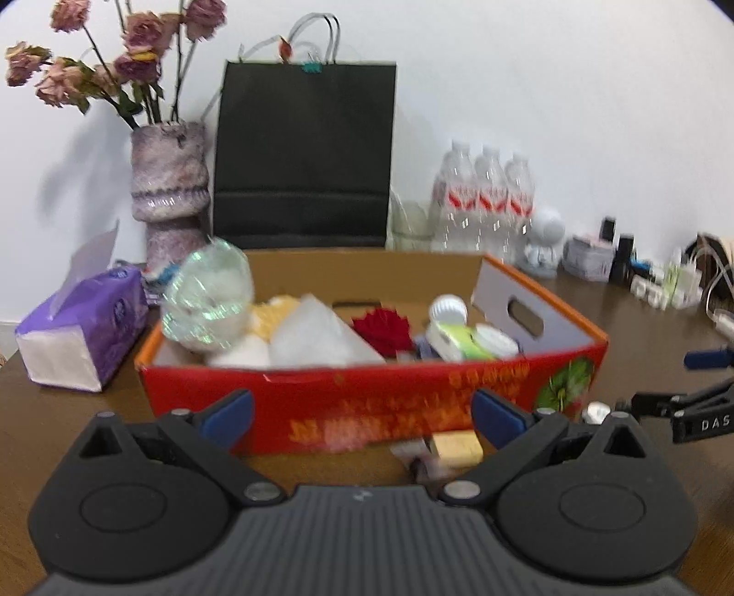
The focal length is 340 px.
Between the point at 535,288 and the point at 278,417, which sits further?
the point at 535,288

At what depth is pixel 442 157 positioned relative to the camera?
1.879 ft

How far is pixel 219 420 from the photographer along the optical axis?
105 millimetres

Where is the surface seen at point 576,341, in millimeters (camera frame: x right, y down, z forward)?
(183, 29, 253)

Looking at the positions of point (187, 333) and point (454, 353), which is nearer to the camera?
point (187, 333)

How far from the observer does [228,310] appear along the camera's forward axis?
0.206 meters

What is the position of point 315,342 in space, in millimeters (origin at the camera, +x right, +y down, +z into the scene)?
(-28, 20, 198)

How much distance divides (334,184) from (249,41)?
0.326 metres

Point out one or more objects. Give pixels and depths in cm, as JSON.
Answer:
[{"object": "red fabric flower", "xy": [382, 328], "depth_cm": 31.2}, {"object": "red cardboard box", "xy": [367, 404], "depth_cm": 19.2}, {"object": "blurred pale wrapper", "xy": [415, 455], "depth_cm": 20.3}, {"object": "small yellow block", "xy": [456, 448], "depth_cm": 20.6}]

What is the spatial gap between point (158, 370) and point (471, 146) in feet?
2.009

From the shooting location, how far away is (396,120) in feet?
1.755

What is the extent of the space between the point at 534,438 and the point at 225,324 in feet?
0.615

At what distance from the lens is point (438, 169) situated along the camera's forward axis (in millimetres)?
581

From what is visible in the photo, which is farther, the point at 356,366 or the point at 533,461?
the point at 356,366

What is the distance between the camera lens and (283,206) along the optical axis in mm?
463

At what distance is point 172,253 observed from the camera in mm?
470

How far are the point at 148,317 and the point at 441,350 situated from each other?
33.3 cm

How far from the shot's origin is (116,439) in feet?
0.221
